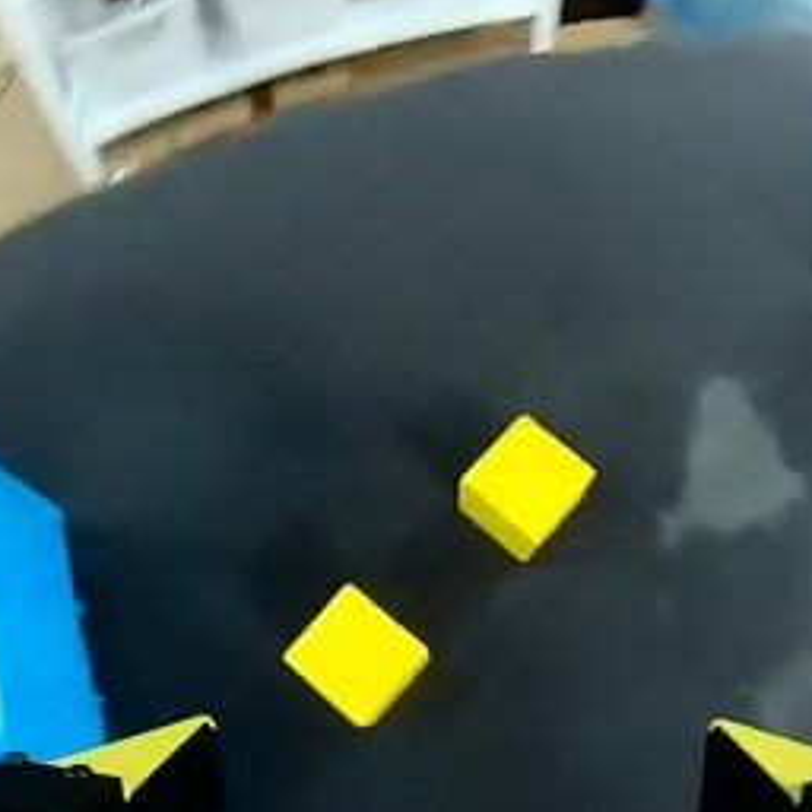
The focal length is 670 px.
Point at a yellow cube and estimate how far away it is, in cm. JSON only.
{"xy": [531, 480], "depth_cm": 20.5}
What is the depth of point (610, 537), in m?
0.229
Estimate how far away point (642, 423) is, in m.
0.246
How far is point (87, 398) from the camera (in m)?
0.242
